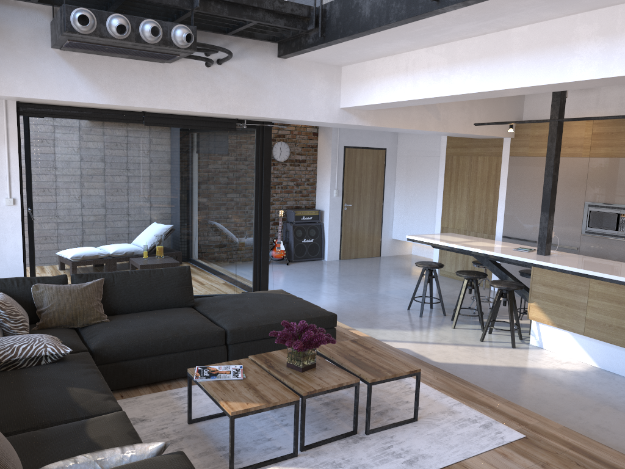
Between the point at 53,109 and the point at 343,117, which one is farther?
the point at 343,117

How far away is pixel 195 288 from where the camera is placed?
6275mm

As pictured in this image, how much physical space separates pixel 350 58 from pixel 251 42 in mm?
1005

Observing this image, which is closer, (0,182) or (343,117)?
(0,182)

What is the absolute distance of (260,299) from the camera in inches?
190

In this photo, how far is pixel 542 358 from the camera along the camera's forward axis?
17.3 ft

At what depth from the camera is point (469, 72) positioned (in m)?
4.48

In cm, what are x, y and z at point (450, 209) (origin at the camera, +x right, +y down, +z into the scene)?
(224, -54, 877)

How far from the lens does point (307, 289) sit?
7803mm

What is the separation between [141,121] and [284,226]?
480cm

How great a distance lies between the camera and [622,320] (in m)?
4.78

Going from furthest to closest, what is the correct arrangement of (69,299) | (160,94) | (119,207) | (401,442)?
(119,207) > (160,94) > (69,299) > (401,442)

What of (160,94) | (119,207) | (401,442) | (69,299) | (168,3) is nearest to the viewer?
(401,442)

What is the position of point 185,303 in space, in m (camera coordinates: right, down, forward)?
(-1.07, 0.51, 4.57)

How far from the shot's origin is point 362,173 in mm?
10226

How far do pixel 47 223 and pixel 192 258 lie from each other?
61.2 inches

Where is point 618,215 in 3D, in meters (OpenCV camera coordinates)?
(3.68, -0.33, 6.50)

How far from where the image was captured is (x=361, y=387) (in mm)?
3929

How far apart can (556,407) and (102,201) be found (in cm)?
481

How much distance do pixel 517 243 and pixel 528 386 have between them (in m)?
3.54

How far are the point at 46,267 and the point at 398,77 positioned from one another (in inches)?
164

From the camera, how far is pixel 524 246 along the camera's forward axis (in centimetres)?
645

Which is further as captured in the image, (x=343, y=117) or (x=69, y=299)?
(x=343, y=117)
